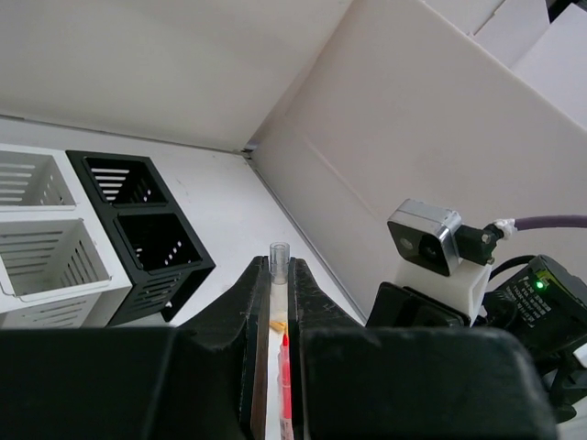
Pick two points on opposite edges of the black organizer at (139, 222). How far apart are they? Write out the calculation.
True span ≈ 22.2 cm
Edge pixels: (128, 156), (167, 320)
Span in pixels = √((167 − 128)² + (320 − 156)²) = 169 px
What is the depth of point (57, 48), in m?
0.54
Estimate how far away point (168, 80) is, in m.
0.69
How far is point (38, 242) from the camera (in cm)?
34.3
